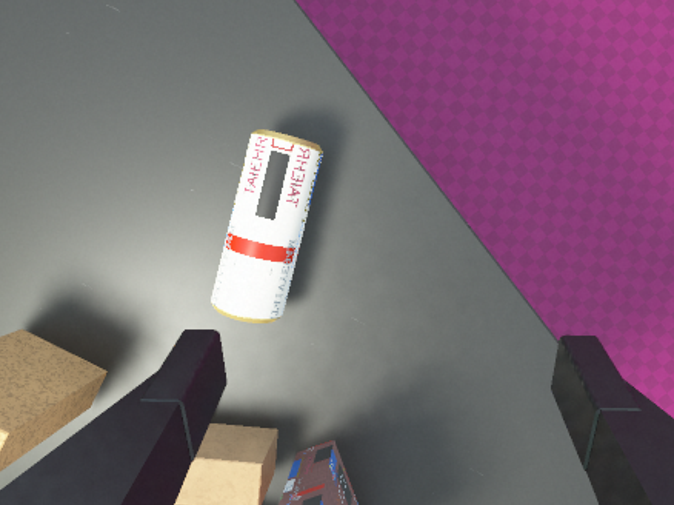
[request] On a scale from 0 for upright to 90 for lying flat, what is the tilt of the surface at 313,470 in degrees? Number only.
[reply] 0
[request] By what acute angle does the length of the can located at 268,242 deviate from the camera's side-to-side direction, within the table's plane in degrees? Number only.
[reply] 76
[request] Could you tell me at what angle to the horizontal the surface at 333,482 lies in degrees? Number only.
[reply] 89
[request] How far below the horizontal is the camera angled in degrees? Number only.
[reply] 82
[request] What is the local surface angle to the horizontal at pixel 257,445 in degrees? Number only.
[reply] 90
